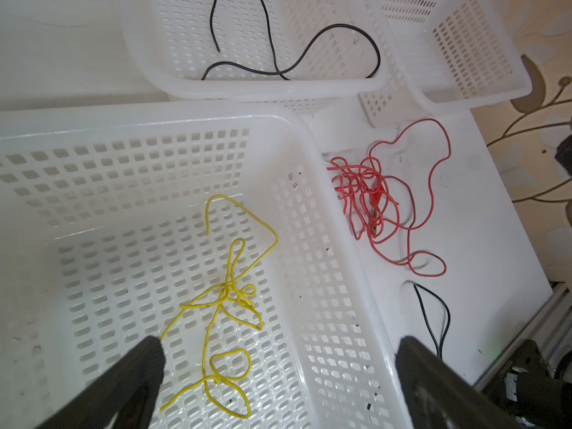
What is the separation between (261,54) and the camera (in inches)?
13.31

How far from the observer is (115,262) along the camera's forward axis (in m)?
0.213

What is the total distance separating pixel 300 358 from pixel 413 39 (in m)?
0.610

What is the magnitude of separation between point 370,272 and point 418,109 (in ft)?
0.682

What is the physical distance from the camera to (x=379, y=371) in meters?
0.188

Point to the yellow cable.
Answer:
(228, 297)

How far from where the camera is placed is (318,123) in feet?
1.178

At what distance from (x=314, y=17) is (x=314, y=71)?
64mm

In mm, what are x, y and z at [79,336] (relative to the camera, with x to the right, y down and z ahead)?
(-169, 94, 192)

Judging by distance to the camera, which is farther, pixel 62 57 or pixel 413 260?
pixel 413 260

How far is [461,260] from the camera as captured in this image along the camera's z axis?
412mm

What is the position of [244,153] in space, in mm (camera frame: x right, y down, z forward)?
(-39, -53, 223)

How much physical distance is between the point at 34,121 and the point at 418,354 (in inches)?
8.47

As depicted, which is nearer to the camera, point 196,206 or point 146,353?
point 146,353

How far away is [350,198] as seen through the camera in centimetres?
33.8

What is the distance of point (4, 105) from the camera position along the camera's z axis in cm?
21.2

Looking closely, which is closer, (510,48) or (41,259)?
(41,259)

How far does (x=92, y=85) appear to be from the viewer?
244 mm
